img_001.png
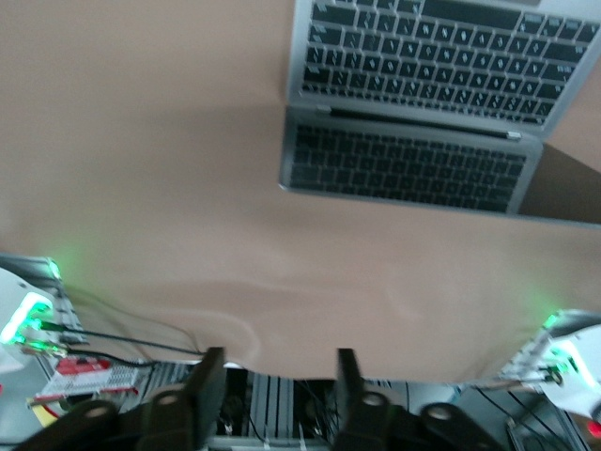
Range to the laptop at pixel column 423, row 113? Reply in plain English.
Estimated at 15.5 inches.
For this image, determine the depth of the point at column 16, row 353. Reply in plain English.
Looks like 21.6 inches.
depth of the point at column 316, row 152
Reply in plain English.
About 16.5 inches from the camera.
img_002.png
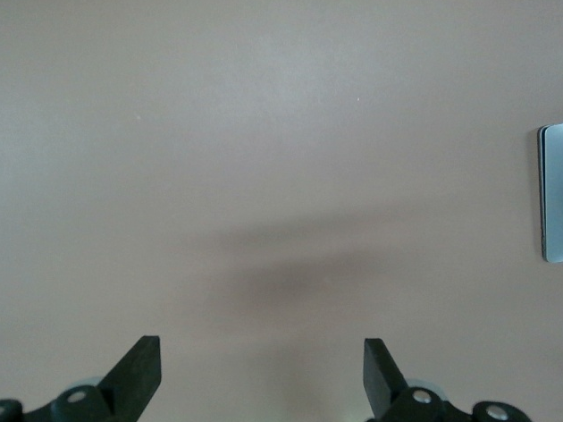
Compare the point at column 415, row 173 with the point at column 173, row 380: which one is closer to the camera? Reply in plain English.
The point at column 415, row 173 is closer to the camera.
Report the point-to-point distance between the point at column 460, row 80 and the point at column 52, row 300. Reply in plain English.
They're about 28.8 inches apart.
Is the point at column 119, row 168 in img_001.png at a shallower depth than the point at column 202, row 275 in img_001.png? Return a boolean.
True
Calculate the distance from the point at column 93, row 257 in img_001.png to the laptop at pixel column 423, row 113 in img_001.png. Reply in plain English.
My estimate is 18.9 inches.
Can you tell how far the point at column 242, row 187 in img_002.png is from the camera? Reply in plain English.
That's 20.9 inches.
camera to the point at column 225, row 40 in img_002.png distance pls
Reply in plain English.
I'd say 19.4 inches.
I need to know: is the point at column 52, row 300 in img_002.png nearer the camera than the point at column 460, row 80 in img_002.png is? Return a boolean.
False
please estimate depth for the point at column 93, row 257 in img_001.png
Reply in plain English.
I'd say 20.5 inches.
